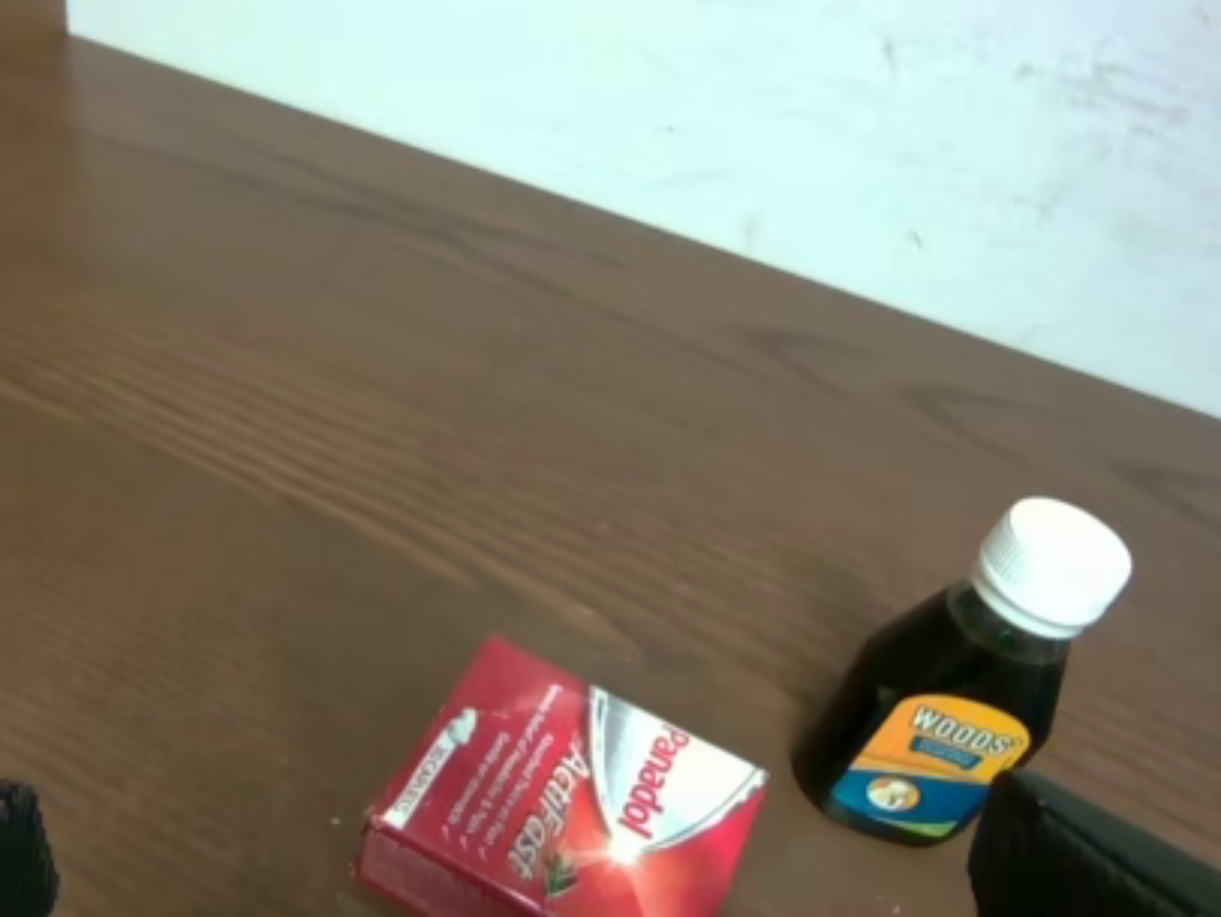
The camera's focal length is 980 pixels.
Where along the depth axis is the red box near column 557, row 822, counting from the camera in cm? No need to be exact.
24 cm
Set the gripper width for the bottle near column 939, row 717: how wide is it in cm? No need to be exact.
5 cm
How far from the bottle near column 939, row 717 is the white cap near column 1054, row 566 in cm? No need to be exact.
5 cm
